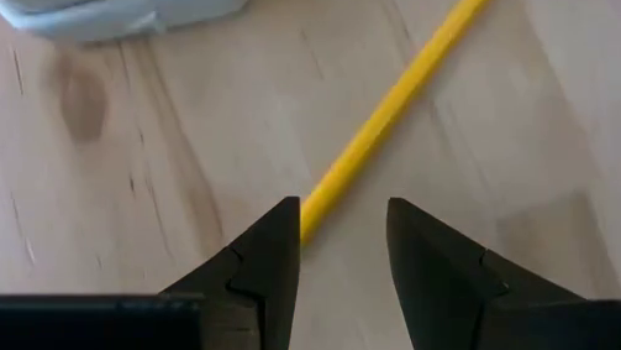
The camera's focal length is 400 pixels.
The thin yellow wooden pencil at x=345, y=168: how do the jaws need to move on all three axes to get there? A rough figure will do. 0 centimeters to the left, 0 centimeters up and 2 centimeters forward
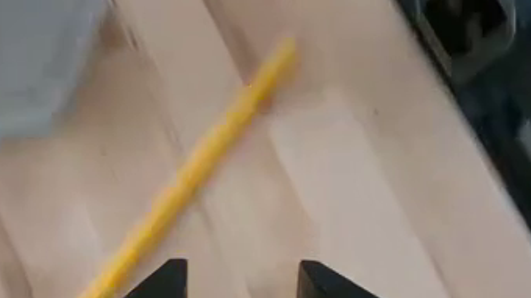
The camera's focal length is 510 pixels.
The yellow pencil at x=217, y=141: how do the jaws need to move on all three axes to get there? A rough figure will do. 0 centimeters to the left, 0 centimeters up and 13 centimeters forward
